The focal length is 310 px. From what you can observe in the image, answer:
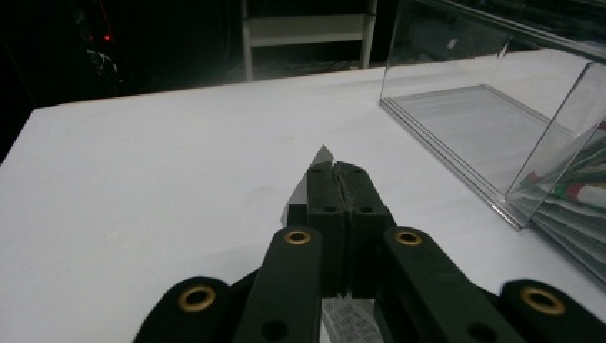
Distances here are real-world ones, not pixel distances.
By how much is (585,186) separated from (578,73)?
2.61 inches

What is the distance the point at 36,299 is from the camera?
160 mm

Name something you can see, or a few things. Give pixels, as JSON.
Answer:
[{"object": "thin silvery-white packet", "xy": [319, 157]}]

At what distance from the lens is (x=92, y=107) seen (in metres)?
0.312

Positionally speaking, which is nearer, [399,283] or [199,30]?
[399,283]

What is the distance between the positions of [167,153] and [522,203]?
0.262 m

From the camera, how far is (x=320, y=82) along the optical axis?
0.375m

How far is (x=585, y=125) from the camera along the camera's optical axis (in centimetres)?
15.5

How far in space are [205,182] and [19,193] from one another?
0.417 ft

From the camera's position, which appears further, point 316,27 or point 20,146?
point 316,27

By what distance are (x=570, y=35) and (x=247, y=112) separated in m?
0.249

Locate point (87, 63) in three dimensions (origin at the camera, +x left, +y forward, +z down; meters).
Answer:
(0.818, 1.169, -0.412)

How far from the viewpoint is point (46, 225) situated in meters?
0.196

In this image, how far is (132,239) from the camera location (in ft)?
0.626

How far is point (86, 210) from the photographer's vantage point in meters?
0.207

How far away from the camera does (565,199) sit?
0.609 ft

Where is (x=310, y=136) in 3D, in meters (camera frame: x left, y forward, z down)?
(-0.007, 0.284, -0.032)
